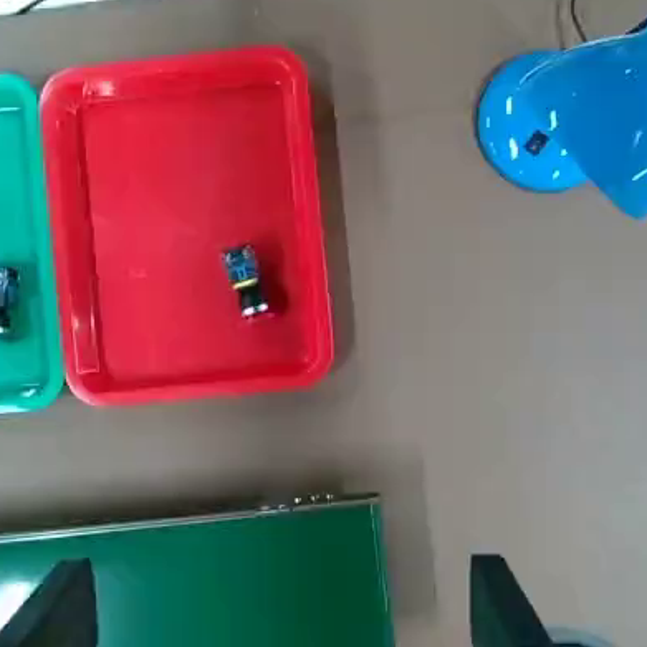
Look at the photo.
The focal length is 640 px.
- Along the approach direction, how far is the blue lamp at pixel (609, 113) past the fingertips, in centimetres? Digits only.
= 20.1
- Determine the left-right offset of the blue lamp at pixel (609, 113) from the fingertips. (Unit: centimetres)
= 15.9 right
